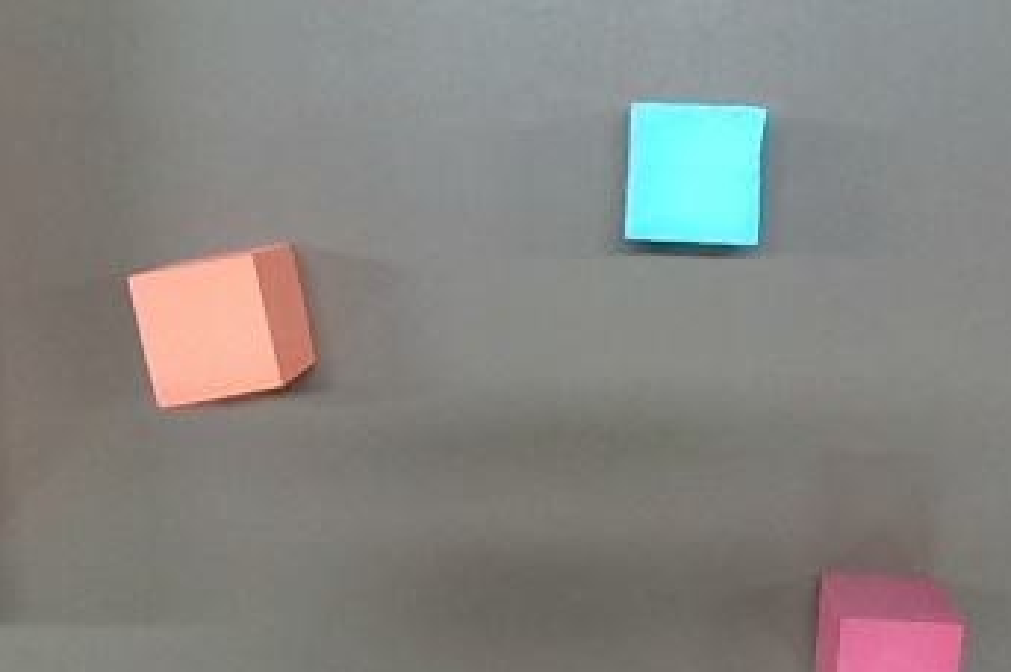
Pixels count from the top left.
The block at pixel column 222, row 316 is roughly 76 millimeters across.
